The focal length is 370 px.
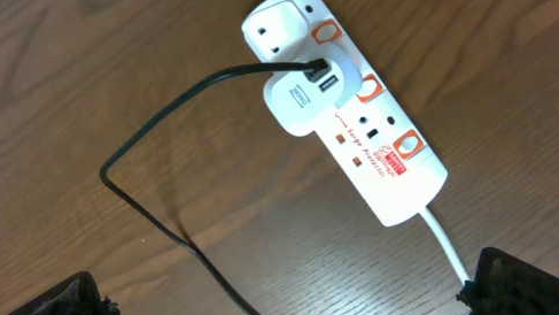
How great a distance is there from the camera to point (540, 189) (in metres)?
0.30

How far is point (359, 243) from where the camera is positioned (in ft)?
1.09

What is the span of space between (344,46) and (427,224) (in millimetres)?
165

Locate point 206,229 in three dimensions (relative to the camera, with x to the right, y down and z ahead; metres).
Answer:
(-0.070, 0.068, 0.355)

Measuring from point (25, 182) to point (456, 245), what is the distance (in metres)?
0.43

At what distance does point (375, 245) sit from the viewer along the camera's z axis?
1.080ft

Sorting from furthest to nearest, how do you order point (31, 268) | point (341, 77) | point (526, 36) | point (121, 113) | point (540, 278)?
point (31, 268), point (121, 113), point (526, 36), point (341, 77), point (540, 278)

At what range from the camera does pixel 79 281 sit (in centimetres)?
8.3

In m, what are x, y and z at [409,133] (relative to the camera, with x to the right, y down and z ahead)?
(0.103, -0.019, 0.296)

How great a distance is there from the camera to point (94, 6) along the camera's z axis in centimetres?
35.5

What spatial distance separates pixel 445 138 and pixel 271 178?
0.503ft

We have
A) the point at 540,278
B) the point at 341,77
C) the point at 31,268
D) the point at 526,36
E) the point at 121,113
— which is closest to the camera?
the point at 540,278

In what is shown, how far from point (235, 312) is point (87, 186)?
7.63 inches

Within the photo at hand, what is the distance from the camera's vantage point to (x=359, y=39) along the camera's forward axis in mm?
316

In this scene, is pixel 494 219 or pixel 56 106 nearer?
pixel 494 219

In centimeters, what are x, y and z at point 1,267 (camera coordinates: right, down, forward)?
(-30.4, 12.0, 40.0)

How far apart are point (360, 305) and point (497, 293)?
27.4 cm

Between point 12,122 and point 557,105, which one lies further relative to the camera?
point 12,122

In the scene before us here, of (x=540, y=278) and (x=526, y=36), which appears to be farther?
(x=526, y=36)

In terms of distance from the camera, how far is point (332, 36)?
29.7 centimetres

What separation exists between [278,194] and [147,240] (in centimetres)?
14.1

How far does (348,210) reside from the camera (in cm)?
33.1

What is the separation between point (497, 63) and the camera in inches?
11.88
